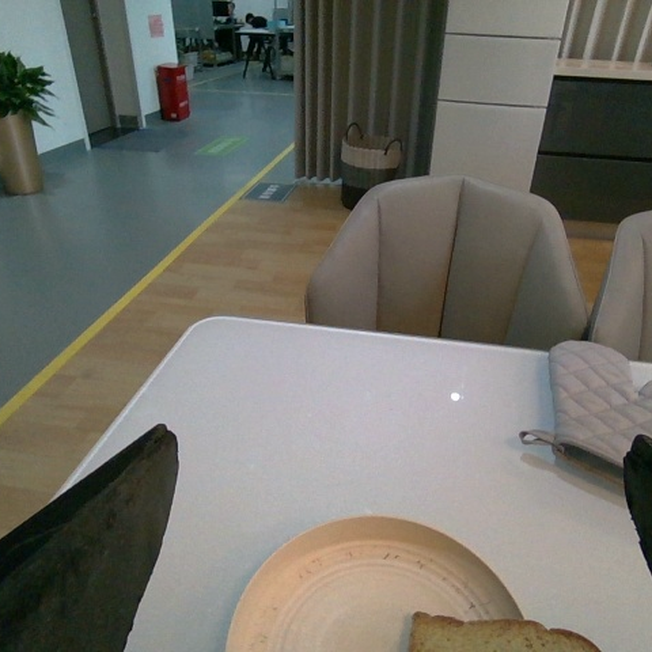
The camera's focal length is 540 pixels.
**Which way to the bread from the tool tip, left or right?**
right

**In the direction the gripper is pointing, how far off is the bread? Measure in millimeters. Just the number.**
164

